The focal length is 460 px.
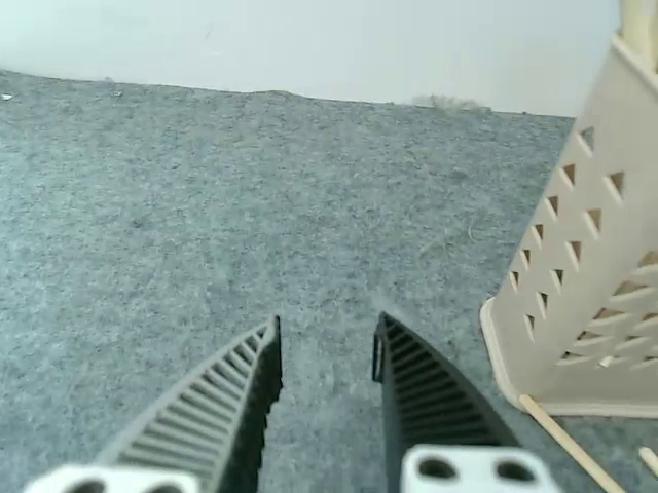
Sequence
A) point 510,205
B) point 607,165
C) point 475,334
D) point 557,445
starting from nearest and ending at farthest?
point 607,165 < point 557,445 < point 475,334 < point 510,205

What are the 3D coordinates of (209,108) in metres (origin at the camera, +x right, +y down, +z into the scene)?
(-0.105, -0.124, 0.412)

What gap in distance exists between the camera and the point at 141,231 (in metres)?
0.302

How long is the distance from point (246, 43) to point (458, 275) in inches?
11.70

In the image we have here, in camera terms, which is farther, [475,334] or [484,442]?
[475,334]

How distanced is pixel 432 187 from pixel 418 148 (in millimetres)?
50

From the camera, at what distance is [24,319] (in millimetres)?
253

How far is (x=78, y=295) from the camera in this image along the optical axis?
0.869ft

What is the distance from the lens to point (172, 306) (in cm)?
25.9

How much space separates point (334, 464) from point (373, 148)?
0.242 m

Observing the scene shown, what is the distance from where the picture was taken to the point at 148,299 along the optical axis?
0.860ft

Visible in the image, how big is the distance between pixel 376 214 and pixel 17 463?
0.233 meters

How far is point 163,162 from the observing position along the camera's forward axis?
0.356m

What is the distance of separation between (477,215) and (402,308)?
0.319 ft

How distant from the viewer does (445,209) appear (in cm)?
31.6

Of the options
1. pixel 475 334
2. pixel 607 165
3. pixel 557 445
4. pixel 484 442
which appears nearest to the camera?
pixel 484 442

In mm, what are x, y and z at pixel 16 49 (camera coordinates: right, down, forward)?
(-304, -195, 452)

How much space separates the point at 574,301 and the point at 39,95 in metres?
0.457

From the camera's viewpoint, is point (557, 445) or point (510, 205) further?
point (510, 205)

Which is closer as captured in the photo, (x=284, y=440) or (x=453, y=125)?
(x=284, y=440)

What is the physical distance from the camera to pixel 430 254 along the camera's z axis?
28.7cm

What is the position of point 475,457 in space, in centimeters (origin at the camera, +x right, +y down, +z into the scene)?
(2.4, 3.3, 7.4)

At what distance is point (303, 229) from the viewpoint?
30.2cm
